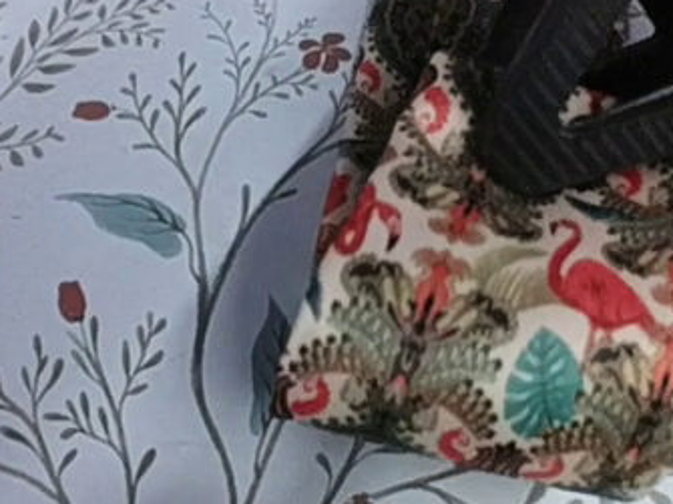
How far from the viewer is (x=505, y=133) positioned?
117 millimetres

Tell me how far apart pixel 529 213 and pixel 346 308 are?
1.47 inches

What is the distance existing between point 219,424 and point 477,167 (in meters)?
0.071

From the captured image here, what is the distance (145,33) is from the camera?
0.172 metres

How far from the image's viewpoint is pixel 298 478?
13.2 centimetres

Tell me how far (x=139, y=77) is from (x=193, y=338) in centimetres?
7.0

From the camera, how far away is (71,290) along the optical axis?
0.464 ft

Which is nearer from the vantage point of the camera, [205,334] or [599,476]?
[599,476]

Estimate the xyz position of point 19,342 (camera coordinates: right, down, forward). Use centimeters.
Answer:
(-6.8, 2.0, 13.5)

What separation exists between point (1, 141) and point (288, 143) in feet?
0.236

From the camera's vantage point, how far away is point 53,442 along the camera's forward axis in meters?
0.128

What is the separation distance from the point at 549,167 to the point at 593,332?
0.031 m

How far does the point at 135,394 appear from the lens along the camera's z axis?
5.30 inches

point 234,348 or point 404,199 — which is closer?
point 404,199

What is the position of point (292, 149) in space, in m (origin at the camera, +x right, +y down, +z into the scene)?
(-0.011, -0.024, 0.163)

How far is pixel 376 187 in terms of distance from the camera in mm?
118

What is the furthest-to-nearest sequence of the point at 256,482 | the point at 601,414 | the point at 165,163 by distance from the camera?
the point at 165,163
the point at 256,482
the point at 601,414

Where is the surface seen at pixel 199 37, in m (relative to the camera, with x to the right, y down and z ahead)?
(-0.037, -0.056, 0.173)

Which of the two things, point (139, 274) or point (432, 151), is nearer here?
point (432, 151)

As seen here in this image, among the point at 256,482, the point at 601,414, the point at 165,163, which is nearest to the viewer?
the point at 601,414

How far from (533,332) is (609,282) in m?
0.017

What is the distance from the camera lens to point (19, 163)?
0.499 ft

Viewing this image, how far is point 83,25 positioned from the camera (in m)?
0.171
